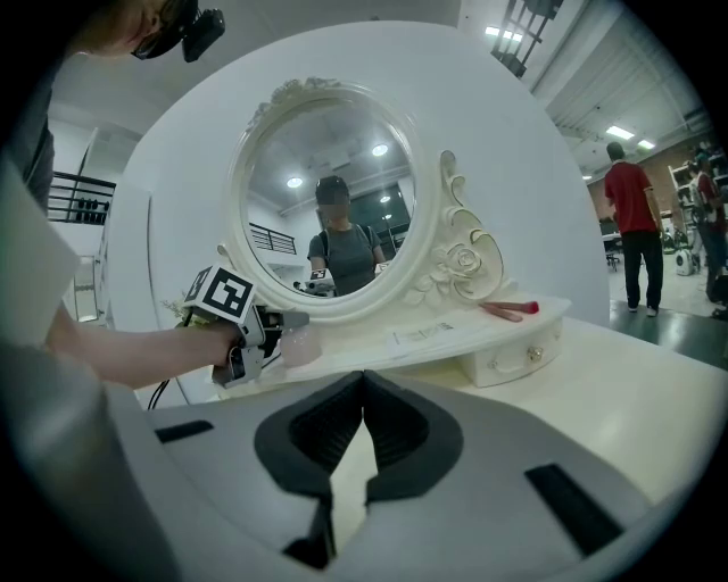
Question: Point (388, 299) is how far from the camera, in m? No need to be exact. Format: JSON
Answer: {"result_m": 0.32}

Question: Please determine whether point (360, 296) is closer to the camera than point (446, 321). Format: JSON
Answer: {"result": false}

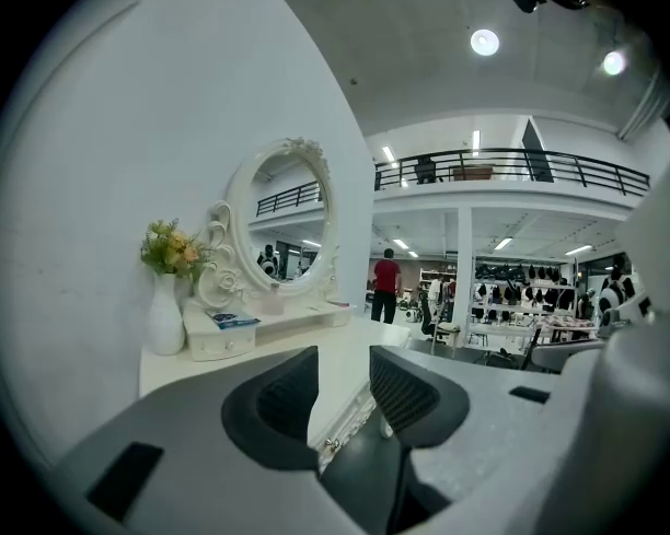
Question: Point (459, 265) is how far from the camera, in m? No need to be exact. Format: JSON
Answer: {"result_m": 2.27}

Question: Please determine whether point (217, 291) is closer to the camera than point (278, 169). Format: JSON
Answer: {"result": true}

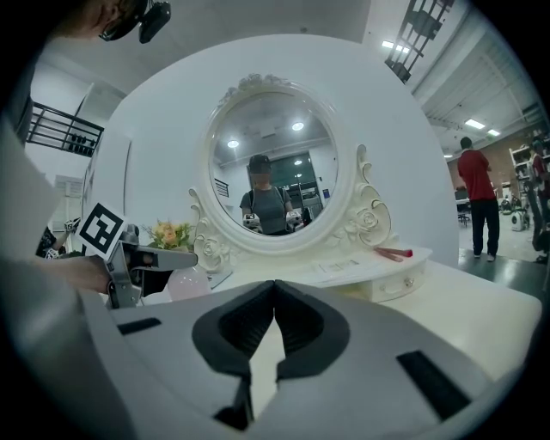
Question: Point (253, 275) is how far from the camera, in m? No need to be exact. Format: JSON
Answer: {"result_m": 0.35}

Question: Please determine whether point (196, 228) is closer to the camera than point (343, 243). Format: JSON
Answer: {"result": false}

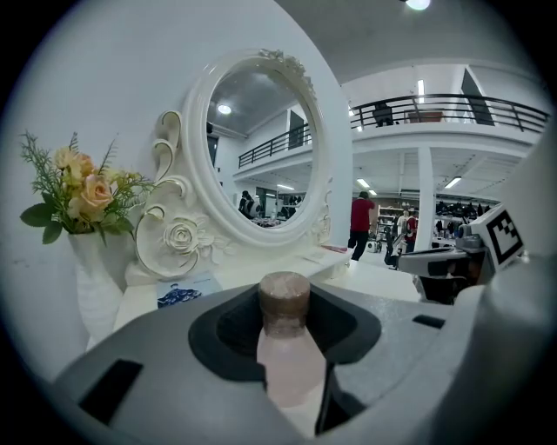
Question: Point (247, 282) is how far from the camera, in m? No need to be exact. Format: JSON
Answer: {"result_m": 0.25}

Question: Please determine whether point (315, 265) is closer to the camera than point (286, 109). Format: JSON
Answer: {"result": true}

